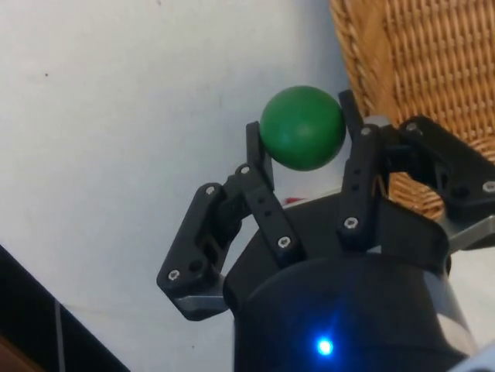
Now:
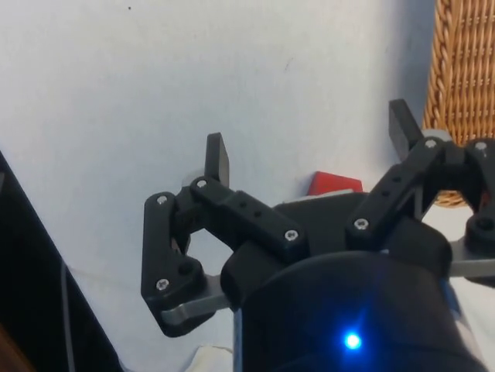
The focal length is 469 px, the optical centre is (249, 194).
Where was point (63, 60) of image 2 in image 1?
[3, 134]
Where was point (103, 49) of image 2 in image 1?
[36, 118]
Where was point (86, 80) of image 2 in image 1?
[31, 149]
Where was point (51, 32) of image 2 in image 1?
out of view
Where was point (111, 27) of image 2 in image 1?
[36, 95]
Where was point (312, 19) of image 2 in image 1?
[229, 49]
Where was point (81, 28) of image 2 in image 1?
[9, 101]
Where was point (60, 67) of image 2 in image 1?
[4, 141]
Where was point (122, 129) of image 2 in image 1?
[81, 188]
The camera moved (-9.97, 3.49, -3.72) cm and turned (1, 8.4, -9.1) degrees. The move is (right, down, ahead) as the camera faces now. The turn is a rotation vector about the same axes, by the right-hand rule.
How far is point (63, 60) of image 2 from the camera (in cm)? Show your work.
In image 1: (3, 134)
Lens distortion: small
Without the rotation = (3, 134) rotated by (-1, -8.4, 9.1) degrees = (-78, 90)
Parallax in x = -78 - 63 = -141 px
Pixels from centre = -78 - 249 = -327 px
Depth = (focal length × move right - pixels from centre × move ahead) / parallax = (469 × (-9.97) - (-327) × (-3.72)) / (-141) = (-4675.93 - 1216.44) / (-141) = -5892.37 / (-141) = 41.8 cm
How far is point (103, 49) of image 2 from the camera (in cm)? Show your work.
In image 1: (36, 118)
Lens distortion: small
Without the rotation = (36, 118) rotated by (-1, -8.4, 9.1) degrees = (-36, 80)
Parallax in x = -36 - 103 = -139 px
Pixels from centre = -36 - 249 = -285 px
Depth = (focal length × move right - pixels from centre × move ahead) / parallax = (469 × (-9.97) - (-285) × (-3.72)) / (-139) = (-4675.93 - 1060.2) / (-139) = -5736.13 / (-139) = 41.3 cm
